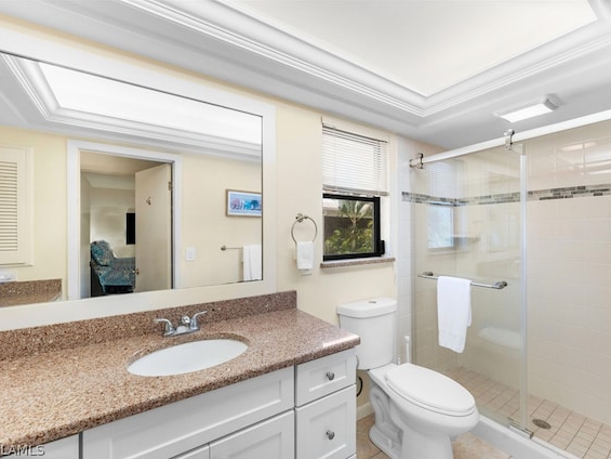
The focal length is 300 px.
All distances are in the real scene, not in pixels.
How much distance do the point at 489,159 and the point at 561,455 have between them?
5.77 feet

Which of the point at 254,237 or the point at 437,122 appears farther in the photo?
the point at 437,122

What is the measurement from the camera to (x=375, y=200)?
88.9 inches

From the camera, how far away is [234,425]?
1.00m

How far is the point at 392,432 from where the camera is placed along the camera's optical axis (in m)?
1.80

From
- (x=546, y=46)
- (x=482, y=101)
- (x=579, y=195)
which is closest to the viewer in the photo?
(x=546, y=46)

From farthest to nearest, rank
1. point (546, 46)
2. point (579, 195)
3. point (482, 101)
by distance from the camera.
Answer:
1. point (579, 195)
2. point (482, 101)
3. point (546, 46)

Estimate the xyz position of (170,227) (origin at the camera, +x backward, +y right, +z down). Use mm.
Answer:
(-1448, -649, -8)

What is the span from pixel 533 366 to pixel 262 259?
2.33 m

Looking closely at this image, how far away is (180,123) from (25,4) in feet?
1.98

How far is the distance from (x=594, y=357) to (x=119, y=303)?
295 centimetres

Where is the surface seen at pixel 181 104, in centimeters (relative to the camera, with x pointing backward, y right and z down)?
(-146, -60, -60)

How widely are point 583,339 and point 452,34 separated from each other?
2.24 m

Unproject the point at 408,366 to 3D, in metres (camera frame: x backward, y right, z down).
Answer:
(-1.87, 0.65, 0.87)

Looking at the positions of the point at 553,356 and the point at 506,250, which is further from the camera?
the point at 553,356

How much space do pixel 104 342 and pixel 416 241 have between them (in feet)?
6.80

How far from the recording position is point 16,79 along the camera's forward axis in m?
1.14

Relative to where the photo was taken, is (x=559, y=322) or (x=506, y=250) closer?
(x=506, y=250)

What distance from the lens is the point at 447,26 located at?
134 centimetres

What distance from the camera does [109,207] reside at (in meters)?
1.29

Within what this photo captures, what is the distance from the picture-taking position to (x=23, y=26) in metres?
1.14

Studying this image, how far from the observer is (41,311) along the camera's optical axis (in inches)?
45.9

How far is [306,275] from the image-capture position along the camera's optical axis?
1.82 meters
